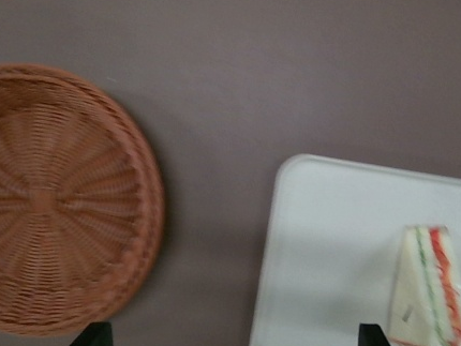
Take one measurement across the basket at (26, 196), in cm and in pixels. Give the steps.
Physical size ≈ 28.6 cm
Edge pixels: (44, 66), (44, 334)
Size in pixels = 334 - 66 = 268 px
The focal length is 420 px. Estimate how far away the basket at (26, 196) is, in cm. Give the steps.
Depth = focal length * physical size / size in pixels = 420 * 28.6 / 268 = 44.8 cm
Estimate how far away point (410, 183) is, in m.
0.479
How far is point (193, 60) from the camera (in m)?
0.473
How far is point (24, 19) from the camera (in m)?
0.472
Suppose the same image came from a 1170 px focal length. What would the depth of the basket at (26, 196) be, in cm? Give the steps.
Depth = focal length * physical size / size in pixels = 1170 * 28.6 / 268 = 124.9 cm
